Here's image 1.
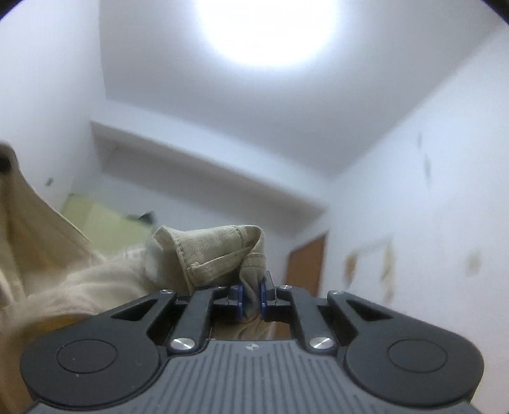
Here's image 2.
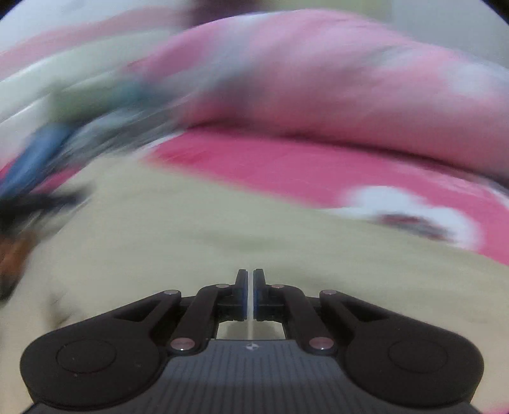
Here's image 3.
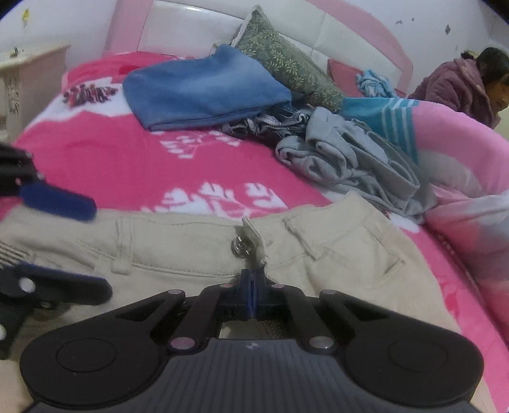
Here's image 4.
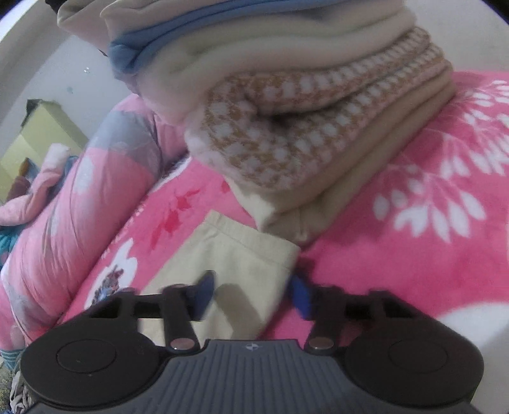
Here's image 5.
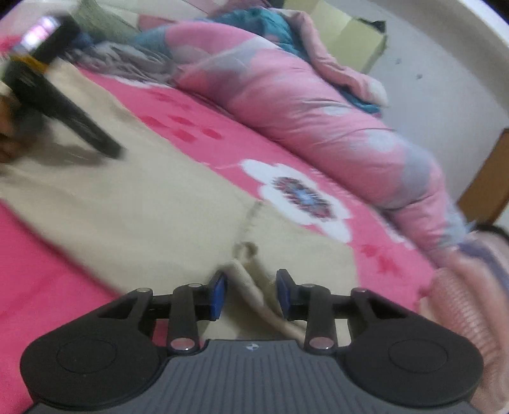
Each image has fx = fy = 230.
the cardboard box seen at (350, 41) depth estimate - 1.55 m
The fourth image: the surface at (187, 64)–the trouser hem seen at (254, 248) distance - 0.12 m
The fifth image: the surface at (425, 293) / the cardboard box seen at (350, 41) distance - 2.13 m
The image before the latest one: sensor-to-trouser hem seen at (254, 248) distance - 0.16 m
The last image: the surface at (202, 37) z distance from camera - 0.56 m
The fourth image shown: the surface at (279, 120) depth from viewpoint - 0.13 m
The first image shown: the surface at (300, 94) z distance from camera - 1.77 m
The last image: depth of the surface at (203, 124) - 0.49 m
